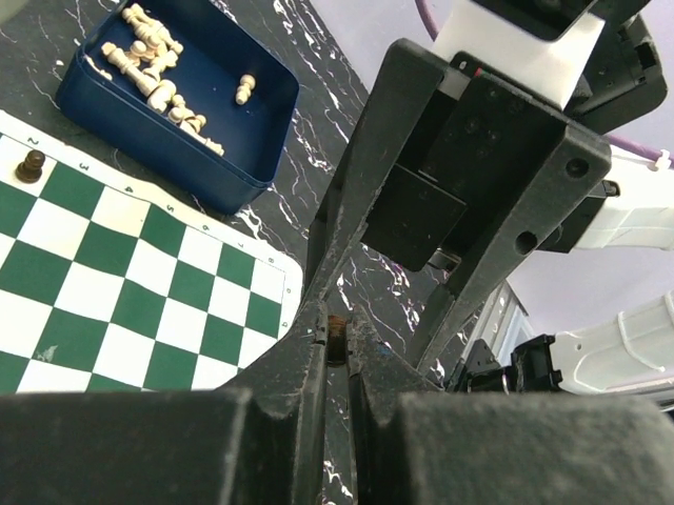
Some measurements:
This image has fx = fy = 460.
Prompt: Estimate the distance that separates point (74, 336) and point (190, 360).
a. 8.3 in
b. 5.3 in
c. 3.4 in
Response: c. 3.4 in

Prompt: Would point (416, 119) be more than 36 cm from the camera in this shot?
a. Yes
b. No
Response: b. No

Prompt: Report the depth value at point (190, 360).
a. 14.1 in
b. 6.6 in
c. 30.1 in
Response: a. 14.1 in

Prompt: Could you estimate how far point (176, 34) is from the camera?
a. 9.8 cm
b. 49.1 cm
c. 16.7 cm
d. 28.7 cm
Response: b. 49.1 cm

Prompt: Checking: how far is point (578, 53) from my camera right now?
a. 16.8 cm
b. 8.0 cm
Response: a. 16.8 cm

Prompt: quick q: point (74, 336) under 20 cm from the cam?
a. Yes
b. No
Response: b. No

